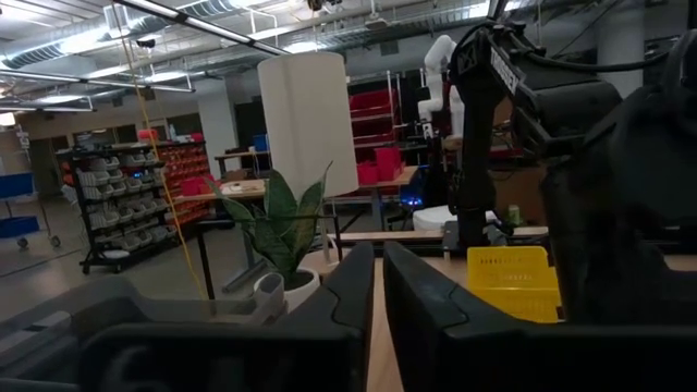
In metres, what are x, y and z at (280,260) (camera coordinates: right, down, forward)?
(-0.101, 0.089, 0.506)

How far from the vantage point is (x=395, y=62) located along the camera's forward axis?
4653 millimetres

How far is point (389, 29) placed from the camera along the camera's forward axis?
4.493m

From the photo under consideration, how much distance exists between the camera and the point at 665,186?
185mm

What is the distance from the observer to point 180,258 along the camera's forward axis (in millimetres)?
3363

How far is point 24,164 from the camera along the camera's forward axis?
435.6 centimetres

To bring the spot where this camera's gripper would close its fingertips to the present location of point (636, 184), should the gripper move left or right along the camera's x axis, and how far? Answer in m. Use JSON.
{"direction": "right", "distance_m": 0.148}

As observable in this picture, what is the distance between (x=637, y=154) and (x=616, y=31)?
5304 mm

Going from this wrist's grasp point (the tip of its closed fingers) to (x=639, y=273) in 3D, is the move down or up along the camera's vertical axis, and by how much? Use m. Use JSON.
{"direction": "down", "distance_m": 0.029}

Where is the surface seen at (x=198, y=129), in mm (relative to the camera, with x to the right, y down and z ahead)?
(-2064, -948, 4761)

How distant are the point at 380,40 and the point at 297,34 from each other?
3.592 ft

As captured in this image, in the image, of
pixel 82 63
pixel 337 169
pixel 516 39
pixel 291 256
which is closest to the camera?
pixel 516 39

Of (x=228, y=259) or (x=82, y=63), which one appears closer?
(x=228, y=259)

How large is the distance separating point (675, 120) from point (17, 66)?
610.6 centimetres

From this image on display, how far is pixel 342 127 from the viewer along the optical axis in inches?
25.44

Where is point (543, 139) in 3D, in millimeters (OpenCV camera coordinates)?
(150, -46, 272)

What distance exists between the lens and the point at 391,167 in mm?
2420

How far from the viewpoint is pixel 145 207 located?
3.583 m

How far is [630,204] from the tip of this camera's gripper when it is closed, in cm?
17.1

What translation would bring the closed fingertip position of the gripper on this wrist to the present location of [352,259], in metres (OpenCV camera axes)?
(-0.010, -0.004, -0.021)

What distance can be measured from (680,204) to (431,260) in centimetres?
57.8

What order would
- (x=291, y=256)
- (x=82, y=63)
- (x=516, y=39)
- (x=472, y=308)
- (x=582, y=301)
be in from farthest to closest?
1. (x=82, y=63)
2. (x=291, y=256)
3. (x=516, y=39)
4. (x=582, y=301)
5. (x=472, y=308)

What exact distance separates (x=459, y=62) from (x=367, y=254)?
1.653 feet

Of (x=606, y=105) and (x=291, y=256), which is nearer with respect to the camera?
(x=606, y=105)

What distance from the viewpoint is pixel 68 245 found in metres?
3.937

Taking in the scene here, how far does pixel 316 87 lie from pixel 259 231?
0.276 meters

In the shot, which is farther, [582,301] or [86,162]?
[86,162]
